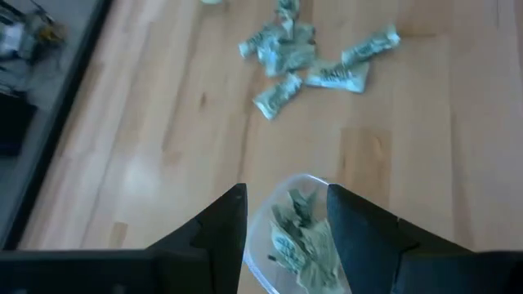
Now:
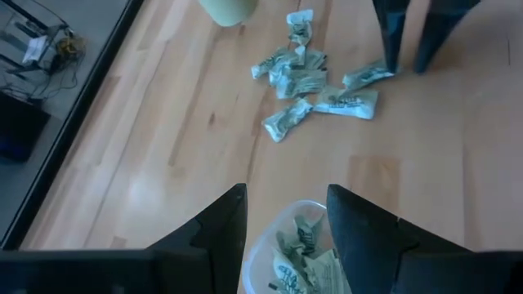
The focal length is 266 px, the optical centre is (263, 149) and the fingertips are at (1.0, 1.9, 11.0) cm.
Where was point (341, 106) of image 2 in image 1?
[332, 79]
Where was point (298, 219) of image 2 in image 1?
[293, 193]
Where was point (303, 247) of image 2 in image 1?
[300, 220]
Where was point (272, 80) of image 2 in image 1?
[261, 57]
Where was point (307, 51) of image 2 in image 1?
[295, 25]
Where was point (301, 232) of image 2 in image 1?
[297, 205]
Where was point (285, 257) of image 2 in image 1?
[282, 230]
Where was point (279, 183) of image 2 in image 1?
[274, 160]
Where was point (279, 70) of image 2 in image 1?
[268, 46]
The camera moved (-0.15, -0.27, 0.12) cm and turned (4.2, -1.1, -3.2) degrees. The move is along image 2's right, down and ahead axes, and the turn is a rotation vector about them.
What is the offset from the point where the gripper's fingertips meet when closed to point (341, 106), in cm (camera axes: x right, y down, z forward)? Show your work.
In image 1: (332, 79)
Lens distortion: small
Without the rotation = (332, 79) rotated by (-4.2, 1.1, 3.2) degrees = (340, 103)
Shift in y = 103 - 106 = -3 px, too small to triangulate
Estimated depth ≈ 26.2 cm
Right of the camera = (x - centre x) · depth / focal length = (341 - 263) · 26.2 / 266 = 7.7 cm
Down from the camera = (y - centre y) · depth / focal length = (106 - 149) · 26.2 / 266 = -4.2 cm
Offset = (right, down, depth) - fingertips = (7.7, -4.2, 26.2) - (1.0, 1.9, 11.0) = (6.7, -6.1, 15.2) cm
Is that point where the fingertips would close? no
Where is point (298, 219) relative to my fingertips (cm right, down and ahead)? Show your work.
In image 1: (293, 193)
Lens distortion: small
Without the rotation = (293, 193) rotated by (-4.2, 1.1, 3.2) degrees = (296, 215)
Shift in y = 215 - 219 = -4 px, too small to triangulate
Estimated depth ≈ 19.3 cm
Right of the camera = (x - centre x) · depth / focal length = (298 - 263) · 19.3 / 266 = 2.5 cm
Down from the camera = (y - centre y) · depth / focal length = (219 - 149) · 19.3 / 266 = 5.1 cm
Offset = (right, down, depth) - fingertips = (2.5, 5.1, 19.3) - (1.0, 1.9, 11.0) = (1.5, 3.2, 8.3) cm
Is that point where the fingertips would close? no
